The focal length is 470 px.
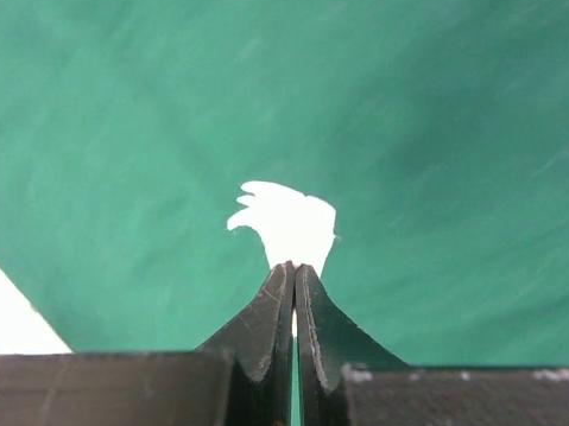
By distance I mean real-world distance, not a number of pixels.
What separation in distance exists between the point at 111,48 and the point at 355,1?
145mm

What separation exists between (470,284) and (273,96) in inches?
5.49

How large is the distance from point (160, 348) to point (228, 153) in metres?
0.21

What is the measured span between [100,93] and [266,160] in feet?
0.38

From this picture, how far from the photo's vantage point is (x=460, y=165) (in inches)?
8.33

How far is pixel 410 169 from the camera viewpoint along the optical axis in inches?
8.80

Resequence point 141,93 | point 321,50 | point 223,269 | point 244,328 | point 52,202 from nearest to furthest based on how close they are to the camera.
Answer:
point 244,328 → point 321,50 → point 141,93 → point 223,269 → point 52,202

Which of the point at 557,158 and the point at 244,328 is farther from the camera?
the point at 557,158

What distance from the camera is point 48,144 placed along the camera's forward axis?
334 millimetres

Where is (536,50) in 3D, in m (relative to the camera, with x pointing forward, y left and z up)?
(0.177, -0.098, 0.063)

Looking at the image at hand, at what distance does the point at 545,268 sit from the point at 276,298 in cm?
16.4

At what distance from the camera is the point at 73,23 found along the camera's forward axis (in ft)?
0.89

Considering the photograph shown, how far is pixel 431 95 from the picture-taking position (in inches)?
7.97

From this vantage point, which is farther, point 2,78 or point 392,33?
point 2,78

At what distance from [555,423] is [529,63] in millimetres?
184

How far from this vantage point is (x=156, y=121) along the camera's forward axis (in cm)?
27.8

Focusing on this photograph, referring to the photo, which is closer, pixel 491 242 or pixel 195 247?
pixel 491 242

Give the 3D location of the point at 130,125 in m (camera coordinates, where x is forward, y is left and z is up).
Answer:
(0.290, 0.095, 0.054)

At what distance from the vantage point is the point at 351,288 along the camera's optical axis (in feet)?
0.90

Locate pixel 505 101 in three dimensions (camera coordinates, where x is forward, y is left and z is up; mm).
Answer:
(190, -92, 46)

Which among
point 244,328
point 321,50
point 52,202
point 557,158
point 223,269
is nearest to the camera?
point 244,328

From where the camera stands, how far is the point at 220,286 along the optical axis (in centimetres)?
32.6

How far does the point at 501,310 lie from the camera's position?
0.24 metres
